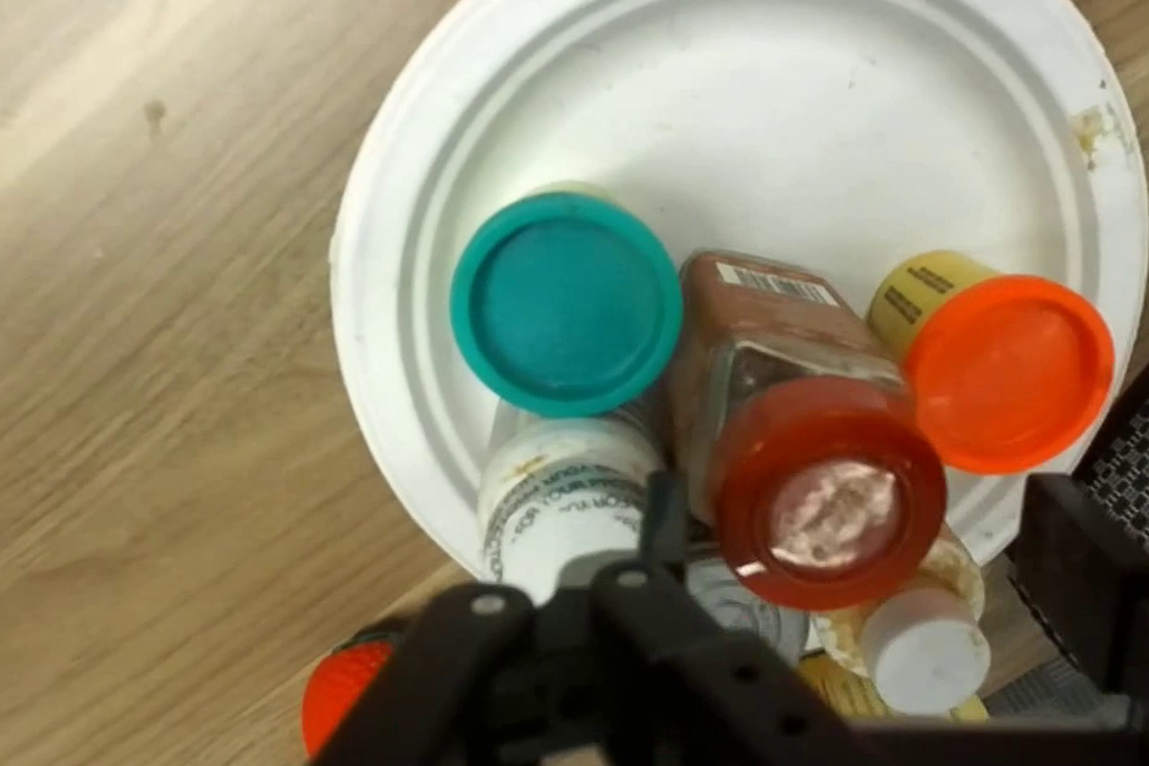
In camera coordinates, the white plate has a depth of 235 millimetres.
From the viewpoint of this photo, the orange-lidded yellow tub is 216 millimetres away.
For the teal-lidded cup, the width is 50 millimetres.
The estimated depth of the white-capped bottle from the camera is 192 millimetres.
